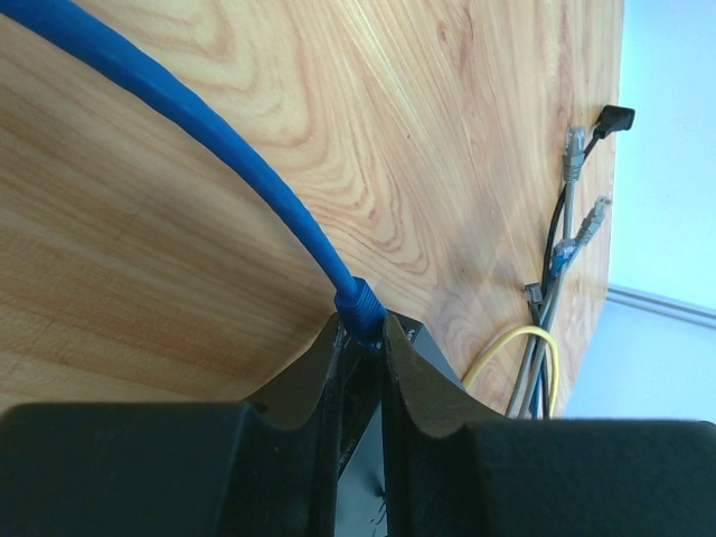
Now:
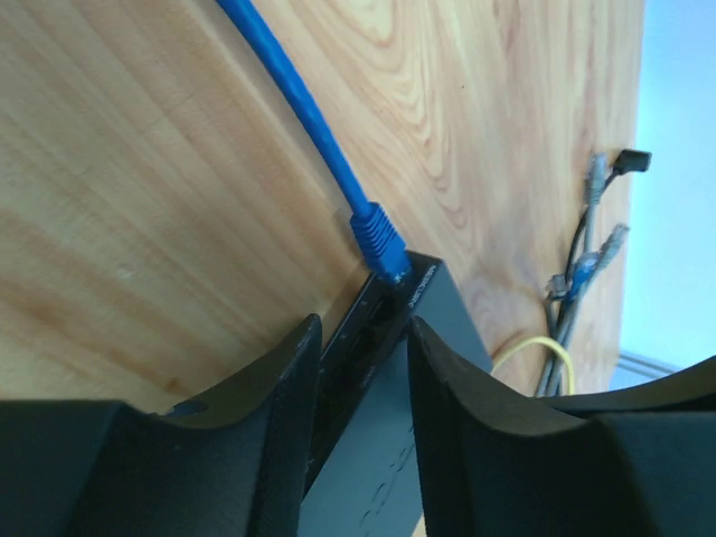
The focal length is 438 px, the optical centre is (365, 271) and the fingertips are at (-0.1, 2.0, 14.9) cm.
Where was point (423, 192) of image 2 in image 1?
[372, 264]
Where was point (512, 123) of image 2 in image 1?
[473, 142]
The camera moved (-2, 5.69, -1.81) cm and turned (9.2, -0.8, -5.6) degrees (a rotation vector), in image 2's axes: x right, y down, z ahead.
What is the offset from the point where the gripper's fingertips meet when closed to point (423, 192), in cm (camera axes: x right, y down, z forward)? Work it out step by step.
Match in image 1: (372, 264)
Lens distortion: small
With the camera's turn undone = (372, 264) rotated by (-9.2, 0.8, 5.6) degrees = (375, 336)
Shift in y = 336 − 192 = 144 px
Pixels from centre = 336 − 271 = 65 px
Depth = (focal length × move down − pixels from centre × move ahead) ÷ shift = (438 × 5.69 − 65 × (-1.81)) ÷ 144 = (2492.22 − (-117.65)) ÷ 144 = 2609.87 ÷ 144 = 18.1 cm
Right of the camera = (x − centre x) × depth ÷ focal length = (423 − 365) × 18.1 ÷ 438 = 2.4 cm
Down from the camera = (y − centre y) × depth ÷ focal length = (192 − 271) × 18.1 ÷ 438 = -3.3 cm
Offset = (right, down, depth) − fingertips = (2.4, -3.3, 18.1) − (-0.1, 2.0, 14.9) = (2.5, -5.3, 3.2) cm
Between the fingers? no
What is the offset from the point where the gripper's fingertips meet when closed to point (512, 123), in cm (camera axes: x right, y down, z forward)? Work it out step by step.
Match in image 1: (473, 142)
Lens distortion: small
With the camera's turn undone = (473, 142) rotated by (-9.2, 0.8, 5.6) degrees = (484, 226)
Shift in y = 226 − 123 = 103 px
Pixels from centre = 226 − 271 = -45 px
Depth = (focal length × move down − pixels from centre × move ahead) ÷ shift = (438 × 5.69 − (-45) × (-1.81)) ÷ 103 = (2492.22 − 81.45) ÷ 103 = 2410.77 ÷ 103 = 23.4 cm
Right of the camera = (x − centre x) × depth ÷ focal length = (512 − 365) × 23.4 ÷ 438 = 7.9 cm
Down from the camera = (y − centre y) × depth ÷ focal length = (123 − 271) × 23.4 ÷ 438 = -7.9 cm
Offset = (right, down, depth) − fingertips = (7.9, -7.9, 23.4) − (-0.1, 2.0, 14.9) = (8.0, -9.9, 8.5) cm
Between the fingers? no
